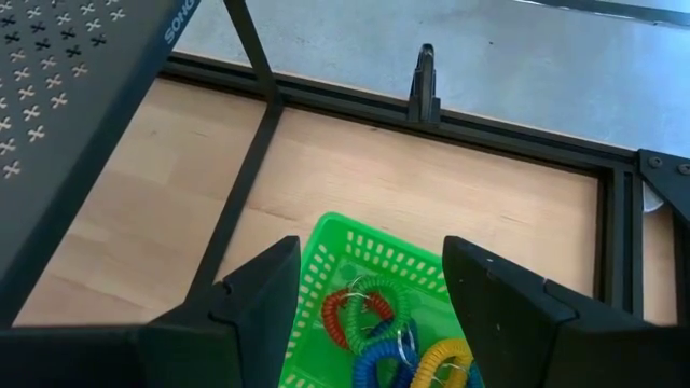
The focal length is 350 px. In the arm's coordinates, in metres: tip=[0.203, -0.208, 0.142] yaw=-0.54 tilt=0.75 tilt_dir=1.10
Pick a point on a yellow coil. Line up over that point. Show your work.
Yellow coil: pixel (449, 348)
Where the gripper would land: (371, 298)
Offset right in the picture ~ 0.047 m
Offset up in the picture ~ -0.031 m
Picture right, in the arm's axes = (cos(yaw), sin(yaw)) = (cos(-0.54), sin(-0.54)) = (0.858, -0.514)
Picture up, in the arm's axes = (-sin(yaw), cos(yaw)) = (0.514, 0.858)
Move = offset right * picture right + offset up * picture up = 0.047 * (0.858, -0.514) + (-0.031) * (0.514, 0.858) = (0.024, -0.051) m
Target = tip + move = (0.203, -0.208) + (0.024, -0.051) = (0.227, -0.259) m
Distance to move = sqrt(0.024**2 + (-0.051)**2) = 0.056 m
Already lined up (within 0.02 m)? 0.056 >= 0.02, so no
